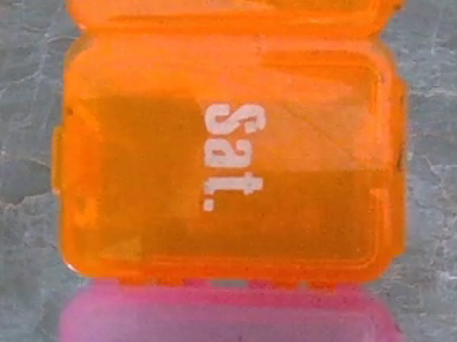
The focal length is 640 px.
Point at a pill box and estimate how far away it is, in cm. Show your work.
Position in the image: (216, 158)
Endpoints: (228, 278), (230, 40)
Span in pixels = √((230 − 228)² + (278 − 40)²) = 238 px
Real span ≈ 2.7 cm
Distance from the camera = focal length × real span / span in pixels = 640 × 2.7 / 238 = 7.3 cm
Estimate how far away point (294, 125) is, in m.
0.072
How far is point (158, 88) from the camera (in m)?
0.073
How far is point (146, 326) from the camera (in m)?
0.072
